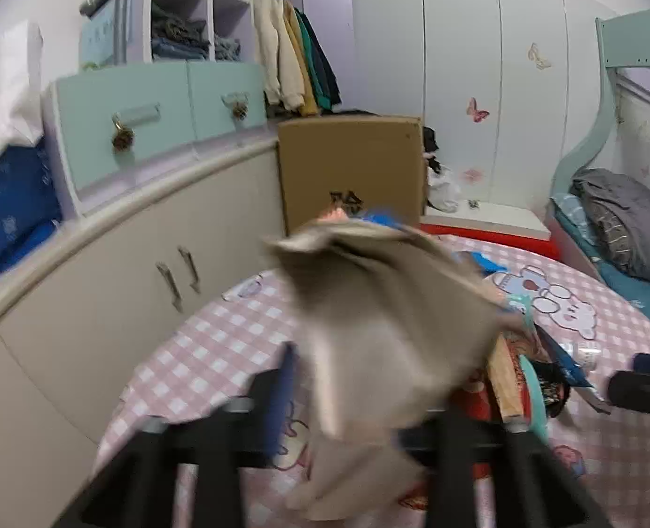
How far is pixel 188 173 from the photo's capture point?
22.99 inches

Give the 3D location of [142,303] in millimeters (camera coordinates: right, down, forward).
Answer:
(-355, 72, 478)

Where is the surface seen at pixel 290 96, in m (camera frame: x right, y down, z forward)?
(-0.128, -0.616, 0.928)

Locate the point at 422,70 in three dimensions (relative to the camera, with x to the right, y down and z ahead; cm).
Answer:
(47.5, -97.5, 115.4)

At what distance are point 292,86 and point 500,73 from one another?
104.1 centimetres

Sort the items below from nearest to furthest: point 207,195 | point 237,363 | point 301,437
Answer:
1. point 301,437
2. point 237,363
3. point 207,195

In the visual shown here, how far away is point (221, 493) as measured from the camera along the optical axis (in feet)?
0.14

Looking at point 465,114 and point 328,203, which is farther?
point 465,114

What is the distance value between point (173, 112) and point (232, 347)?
0.64 m

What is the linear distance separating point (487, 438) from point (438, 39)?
1.61 metres

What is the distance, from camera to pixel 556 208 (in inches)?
46.24

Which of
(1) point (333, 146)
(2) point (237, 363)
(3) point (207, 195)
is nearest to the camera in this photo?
(2) point (237, 363)

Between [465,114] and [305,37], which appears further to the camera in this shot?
[465,114]

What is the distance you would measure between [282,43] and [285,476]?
1.17 metres

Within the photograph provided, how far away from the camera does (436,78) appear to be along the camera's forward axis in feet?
3.78

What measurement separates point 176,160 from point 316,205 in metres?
0.47

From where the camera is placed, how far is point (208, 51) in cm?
62.5

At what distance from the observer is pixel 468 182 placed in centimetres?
137.8

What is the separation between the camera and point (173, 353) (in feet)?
0.72

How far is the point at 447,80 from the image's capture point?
1.14m

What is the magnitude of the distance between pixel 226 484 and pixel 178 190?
61.2 cm

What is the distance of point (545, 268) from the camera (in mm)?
287

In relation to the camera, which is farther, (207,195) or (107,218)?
(207,195)
